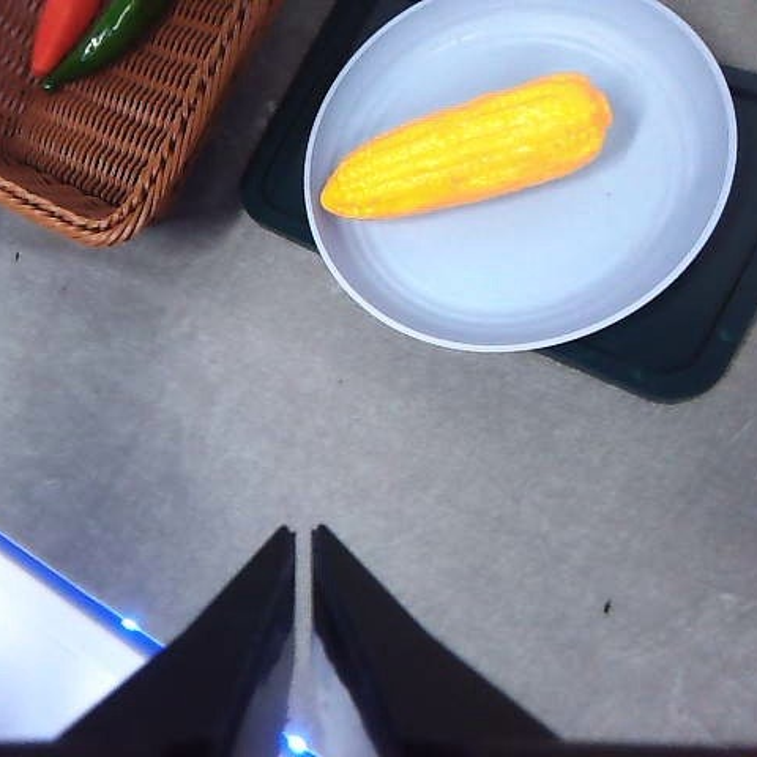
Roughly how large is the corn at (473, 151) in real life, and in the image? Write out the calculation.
Real size ≈ 13.7 cm
Opposite edges: (322, 199), (611, 108)
Size in the image = √((611 − 322)² + (199 − 108)²) = 303 px
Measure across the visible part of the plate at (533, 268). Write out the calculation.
Real size ≈ 19.5 cm
Opposite edges: (305, 175), (732, 175)
Size in the image = 732 − 305 = 427 px
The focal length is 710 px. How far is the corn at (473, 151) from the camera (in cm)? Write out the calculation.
Depth = focal length × real size ÷ size in the image = 710 × 13.7 ÷ 303 = 32.1 cm
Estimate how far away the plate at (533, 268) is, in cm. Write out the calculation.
Depth = focal length × real size ÷ size in the image = 710 × 19.5 ÷ 427 = 32.4 cm
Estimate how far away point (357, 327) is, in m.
0.38
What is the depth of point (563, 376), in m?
0.34
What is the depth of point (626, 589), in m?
0.32
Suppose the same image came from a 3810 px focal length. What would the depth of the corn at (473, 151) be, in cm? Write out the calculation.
Depth = focal length × real size ÷ size in the image = 3810 × 13.7 ÷ 303 = 172.3 cm
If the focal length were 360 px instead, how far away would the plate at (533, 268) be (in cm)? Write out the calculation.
Depth = focal length × real size ÷ size in the image = 360 × 19.5 ÷ 427 = 16.4 cm
